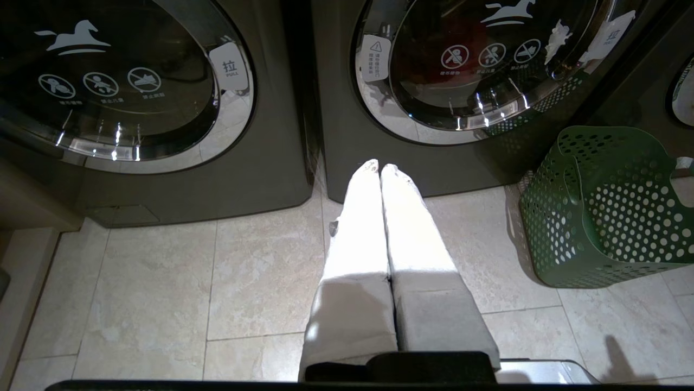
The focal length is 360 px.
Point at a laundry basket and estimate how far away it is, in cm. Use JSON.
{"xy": [608, 220], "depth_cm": 102.6}
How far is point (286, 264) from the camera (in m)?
1.063
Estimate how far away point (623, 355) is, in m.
0.912
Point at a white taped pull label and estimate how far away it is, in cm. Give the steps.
Position in the image: (225, 55)
Endpoints: (221, 45), (237, 89)
Span in the image = √((237 − 221)² + (89 − 45)²) = 47 px
Real span ≈ 8.8 cm
Distance from the camera = focal length × real span ÷ span in the image = 360 × 8.8 ÷ 47 = 67.4 cm
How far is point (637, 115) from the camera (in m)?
0.889
